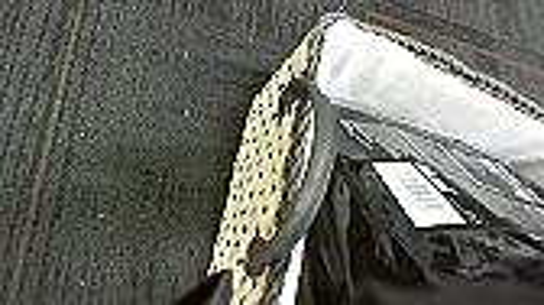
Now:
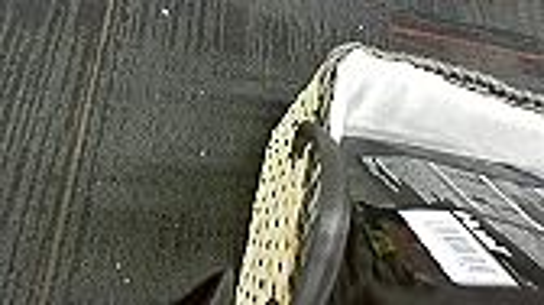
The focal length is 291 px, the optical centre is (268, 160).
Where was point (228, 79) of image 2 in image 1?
[212, 44]
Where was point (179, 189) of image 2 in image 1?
[163, 146]
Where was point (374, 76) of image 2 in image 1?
[355, 46]
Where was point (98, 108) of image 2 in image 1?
[79, 61]
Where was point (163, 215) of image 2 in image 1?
[147, 170]
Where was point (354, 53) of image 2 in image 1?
[338, 23]
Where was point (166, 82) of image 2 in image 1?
[151, 41]
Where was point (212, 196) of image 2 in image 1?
[195, 154]
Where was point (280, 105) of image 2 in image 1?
[263, 74]
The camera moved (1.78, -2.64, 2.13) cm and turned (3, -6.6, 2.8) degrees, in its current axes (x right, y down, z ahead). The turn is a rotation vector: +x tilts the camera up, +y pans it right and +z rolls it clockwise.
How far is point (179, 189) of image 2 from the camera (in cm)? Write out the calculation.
Same point in image 1: (163, 146)
Lens distortion: small
With the camera's turn undone = (163, 146) rotated by (-3, 6.6, -2.8) degrees = (199, 166)
Shift in y = 166 - 189 = -23 px
Pixels from centre = 166 - 160 = 6 px
Depth = (focal length * move down - pixels from centre * move ahead) / shift = (291 * (-2.64) - 6 * 2.13) / (-23) = (-768.24 - 12.78) / (-23) = -781.02 / (-23) = 34.0 cm
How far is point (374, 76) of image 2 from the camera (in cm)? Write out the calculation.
Same point in image 1: (355, 46)
Lens distortion: small
With the camera's turn undone = (355, 46) rotated by (-3, 6.6, -2.8) degrees = (385, 54)
Shift in y = 54 - 76 = -22 px
Pixels from centre = 54 - 160 = -106 px
Depth = (focal length * move down - pixels from centre * move ahead) / shift = (291 * (-2.64) - (-106) * 2.13) / (-22) = (-768.24 - (-225.78)) / (-22) = -542.46 / (-22) = 24.7 cm
